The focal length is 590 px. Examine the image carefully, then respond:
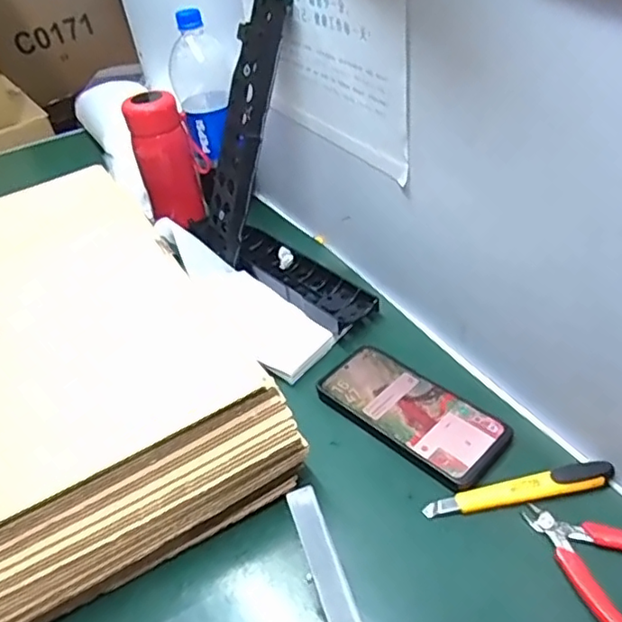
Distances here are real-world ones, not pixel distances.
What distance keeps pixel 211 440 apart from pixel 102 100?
32.17 inches

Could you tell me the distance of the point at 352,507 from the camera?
1.561 feet

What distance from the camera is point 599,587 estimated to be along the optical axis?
0.396m

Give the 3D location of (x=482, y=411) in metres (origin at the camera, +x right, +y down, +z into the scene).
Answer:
(0.150, 0.088, 0.516)

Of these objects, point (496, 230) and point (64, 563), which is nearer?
point (64, 563)

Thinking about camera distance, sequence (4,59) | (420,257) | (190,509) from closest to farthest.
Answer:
(190,509)
(420,257)
(4,59)

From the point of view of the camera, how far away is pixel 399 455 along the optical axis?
495 mm

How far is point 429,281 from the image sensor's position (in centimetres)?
57.0

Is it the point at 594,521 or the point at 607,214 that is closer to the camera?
the point at 607,214

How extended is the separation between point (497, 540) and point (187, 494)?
22.9 cm

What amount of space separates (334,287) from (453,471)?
0.819ft

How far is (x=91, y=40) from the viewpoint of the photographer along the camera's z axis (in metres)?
1.918

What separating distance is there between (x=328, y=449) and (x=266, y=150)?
0.435 metres

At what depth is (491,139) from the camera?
1.356 feet

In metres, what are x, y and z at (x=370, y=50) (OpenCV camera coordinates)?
(0.050, -0.221, 0.502)

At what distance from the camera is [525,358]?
1.599ft

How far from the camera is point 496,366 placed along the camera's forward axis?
535 mm

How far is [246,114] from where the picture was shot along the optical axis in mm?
625

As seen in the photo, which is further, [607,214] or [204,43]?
[204,43]

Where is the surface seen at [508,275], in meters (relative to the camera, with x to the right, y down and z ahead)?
(0.153, -0.028, 0.457)

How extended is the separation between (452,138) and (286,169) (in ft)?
1.112

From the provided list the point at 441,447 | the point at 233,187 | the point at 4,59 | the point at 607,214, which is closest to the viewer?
the point at 607,214

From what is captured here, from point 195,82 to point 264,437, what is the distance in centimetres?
50.4
